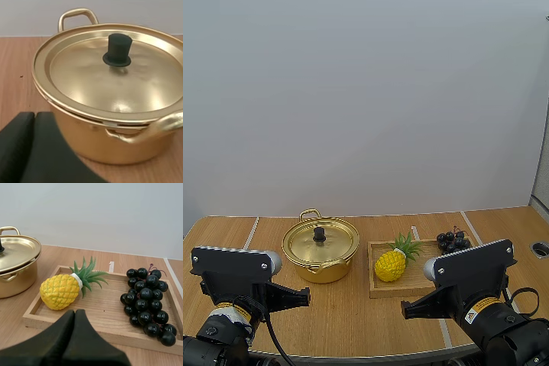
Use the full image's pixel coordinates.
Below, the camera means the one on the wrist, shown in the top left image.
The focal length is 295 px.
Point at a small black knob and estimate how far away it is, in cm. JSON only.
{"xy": [117, 50], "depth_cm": 27.4}
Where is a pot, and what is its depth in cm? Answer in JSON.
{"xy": [123, 136], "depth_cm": 22.8}
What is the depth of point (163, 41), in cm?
32.9
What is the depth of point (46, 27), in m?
0.49
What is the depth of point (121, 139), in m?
0.23
